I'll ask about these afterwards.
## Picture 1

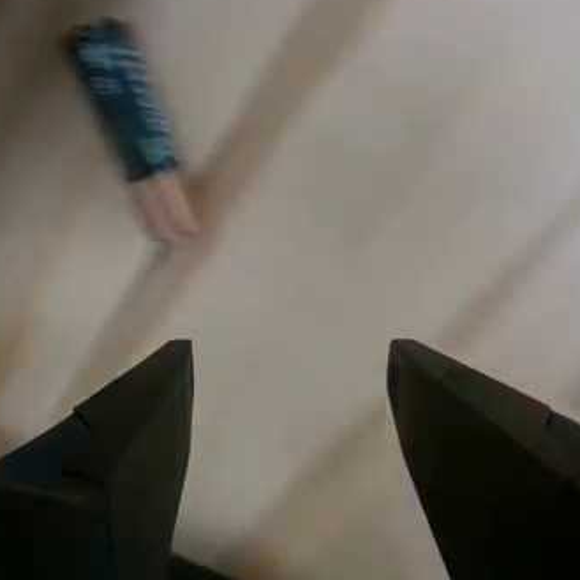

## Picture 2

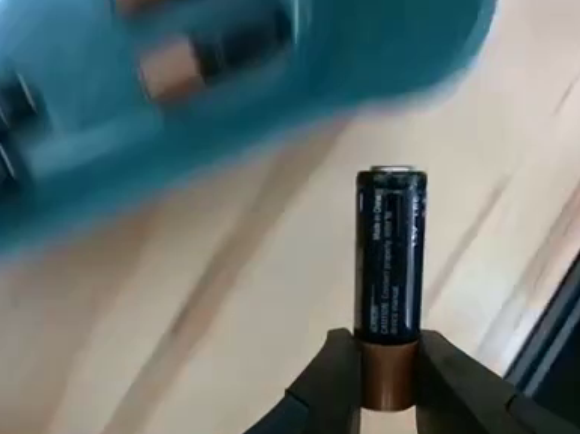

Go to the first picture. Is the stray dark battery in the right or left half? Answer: left
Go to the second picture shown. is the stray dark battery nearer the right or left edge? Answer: right
